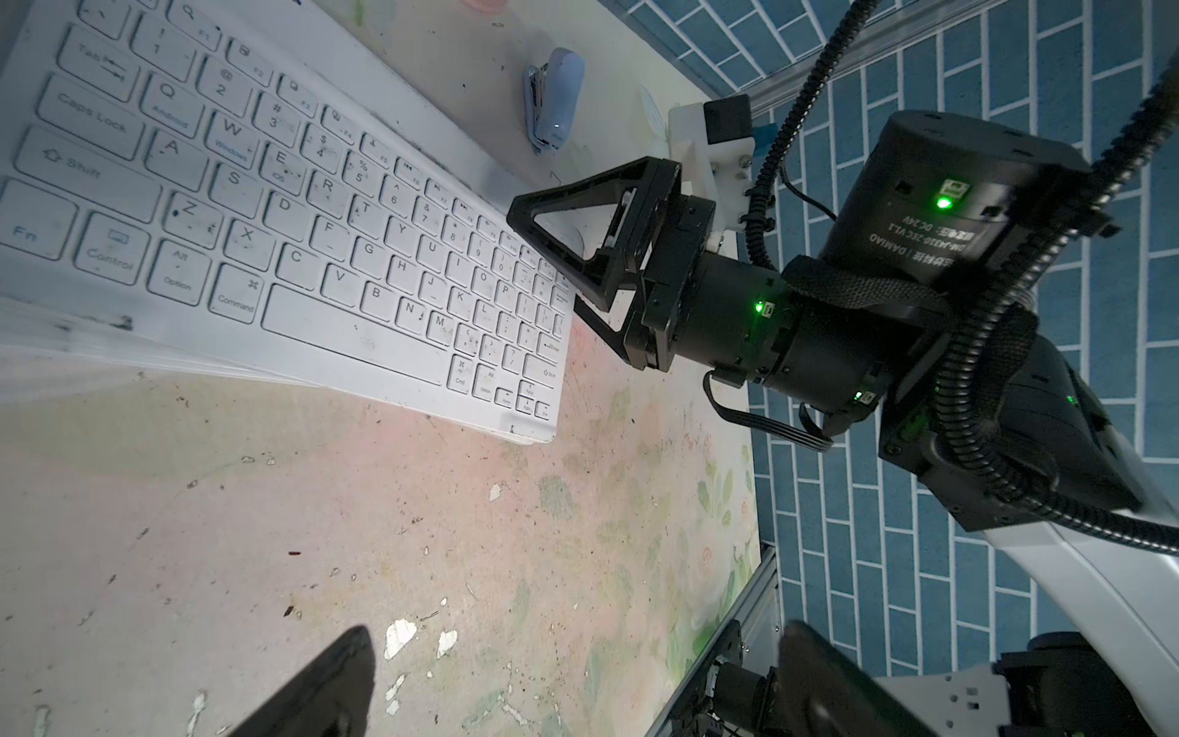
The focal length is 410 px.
the pale blue stapler_width = 44 mm
camera depth of the pale blue stapler = 308 mm
